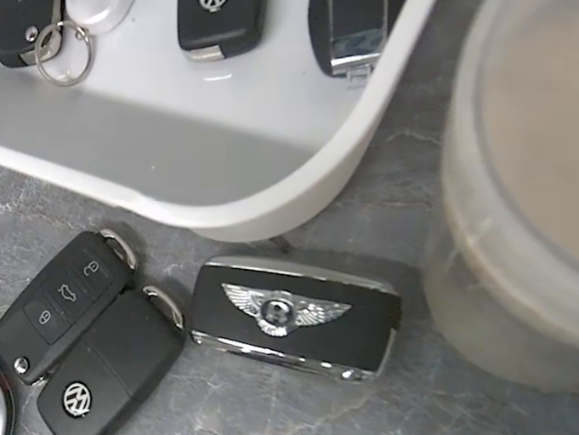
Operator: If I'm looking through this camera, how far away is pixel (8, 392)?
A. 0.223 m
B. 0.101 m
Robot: A
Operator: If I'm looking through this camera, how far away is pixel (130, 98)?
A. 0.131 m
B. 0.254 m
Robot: B
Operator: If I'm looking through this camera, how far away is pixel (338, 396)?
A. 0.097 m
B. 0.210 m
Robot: B
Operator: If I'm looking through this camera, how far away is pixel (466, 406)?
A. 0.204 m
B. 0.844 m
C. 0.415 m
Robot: A
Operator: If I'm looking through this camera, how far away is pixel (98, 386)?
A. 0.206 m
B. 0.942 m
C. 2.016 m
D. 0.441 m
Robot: A
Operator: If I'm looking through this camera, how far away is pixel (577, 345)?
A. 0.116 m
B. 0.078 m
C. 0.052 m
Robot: A
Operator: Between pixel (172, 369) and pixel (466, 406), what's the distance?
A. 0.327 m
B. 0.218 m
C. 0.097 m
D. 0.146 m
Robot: C
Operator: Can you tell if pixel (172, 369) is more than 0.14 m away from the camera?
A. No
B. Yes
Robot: B
